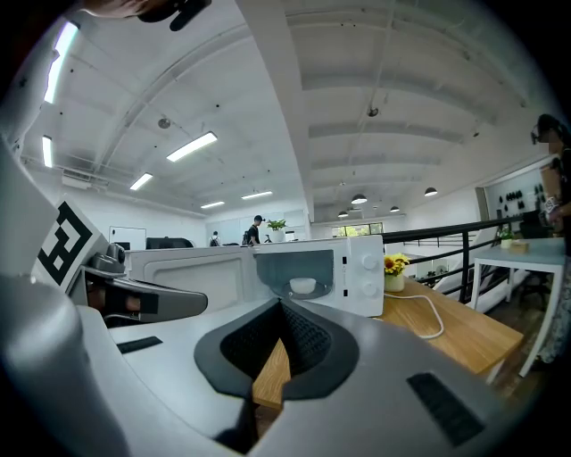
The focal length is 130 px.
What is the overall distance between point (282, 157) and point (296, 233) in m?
2.970

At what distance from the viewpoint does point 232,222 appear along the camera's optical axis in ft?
18.630

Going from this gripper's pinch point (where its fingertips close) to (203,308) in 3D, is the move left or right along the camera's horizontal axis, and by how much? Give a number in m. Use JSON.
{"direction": "left", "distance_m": 0.078}

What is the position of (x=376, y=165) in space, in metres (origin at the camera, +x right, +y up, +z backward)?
(3.160, 2.221, -3.826)

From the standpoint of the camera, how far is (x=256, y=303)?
42.7 cm

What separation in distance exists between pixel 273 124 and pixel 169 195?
469.7 centimetres

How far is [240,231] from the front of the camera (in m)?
5.576

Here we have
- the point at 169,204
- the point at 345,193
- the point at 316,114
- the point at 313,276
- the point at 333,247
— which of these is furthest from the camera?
the point at 345,193

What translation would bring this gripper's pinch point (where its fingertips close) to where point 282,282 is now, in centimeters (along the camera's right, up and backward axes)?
(-0.4, -21.2, -55.2)

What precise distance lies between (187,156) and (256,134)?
77.85 inches

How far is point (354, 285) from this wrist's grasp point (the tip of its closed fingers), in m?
0.341

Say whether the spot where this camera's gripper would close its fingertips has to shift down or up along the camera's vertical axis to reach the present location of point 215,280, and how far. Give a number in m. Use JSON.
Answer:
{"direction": "down", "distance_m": 0.083}

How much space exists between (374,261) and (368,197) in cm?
656.0

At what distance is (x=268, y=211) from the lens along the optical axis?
5.590 m

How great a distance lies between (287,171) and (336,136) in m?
1.951

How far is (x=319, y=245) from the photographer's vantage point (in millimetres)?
406

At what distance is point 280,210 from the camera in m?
5.522

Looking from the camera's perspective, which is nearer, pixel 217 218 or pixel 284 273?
pixel 284 273

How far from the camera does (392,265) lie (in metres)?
0.464

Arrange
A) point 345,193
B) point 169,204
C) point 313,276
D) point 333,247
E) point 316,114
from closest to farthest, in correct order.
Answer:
point 333,247 < point 313,276 < point 316,114 < point 169,204 < point 345,193

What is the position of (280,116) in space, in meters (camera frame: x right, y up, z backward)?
(-0.082, 2.379, -2.323)

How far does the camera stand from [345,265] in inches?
14.87

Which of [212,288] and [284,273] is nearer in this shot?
[212,288]

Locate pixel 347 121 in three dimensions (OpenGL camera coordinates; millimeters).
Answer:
(1474, 2545, -2486)

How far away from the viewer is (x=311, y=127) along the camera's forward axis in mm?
2686

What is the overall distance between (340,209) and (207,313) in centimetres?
645.0
